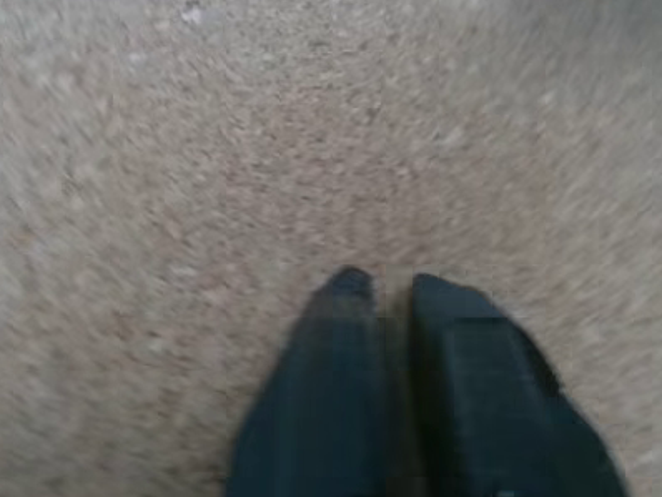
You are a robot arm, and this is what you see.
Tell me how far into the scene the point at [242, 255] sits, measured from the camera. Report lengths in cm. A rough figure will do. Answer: The camera is 11 centimeters from the point at [242, 255].
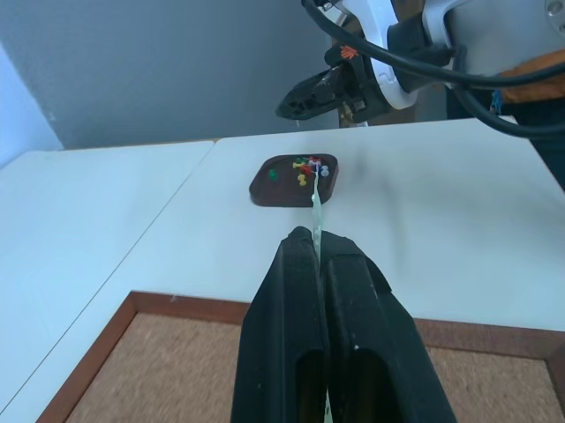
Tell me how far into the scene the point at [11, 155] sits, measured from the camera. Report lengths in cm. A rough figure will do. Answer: The camera is 70 centimeters from the point at [11, 155].
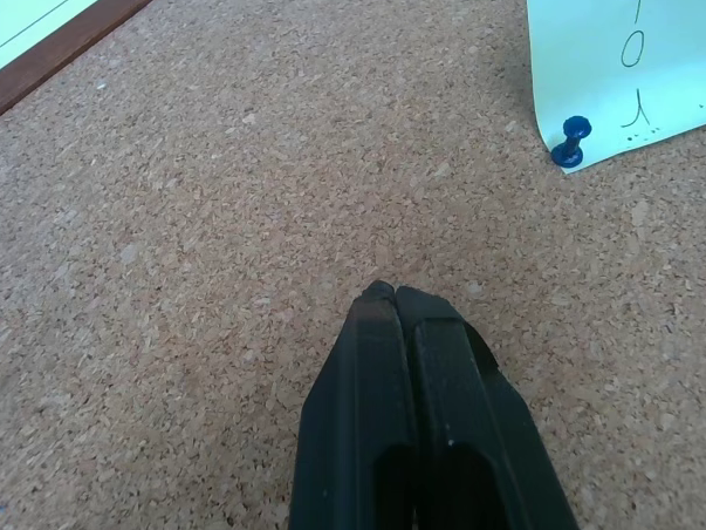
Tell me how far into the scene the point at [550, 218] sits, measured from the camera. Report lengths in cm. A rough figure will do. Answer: The camera is 12 centimeters from the point at [550, 218].
